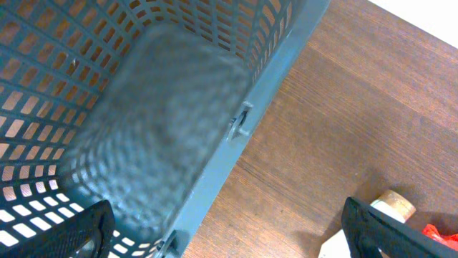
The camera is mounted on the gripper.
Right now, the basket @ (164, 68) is 15 in from the gripper tips.
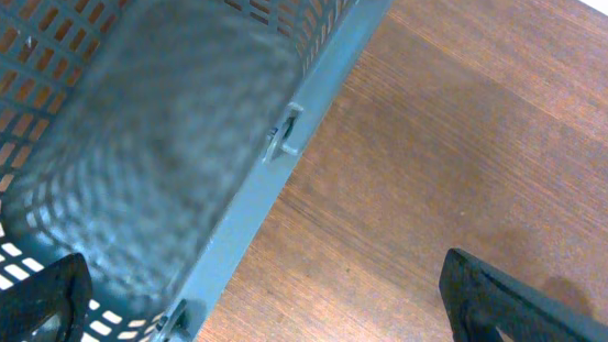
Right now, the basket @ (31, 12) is 14 in from the gripper tips.
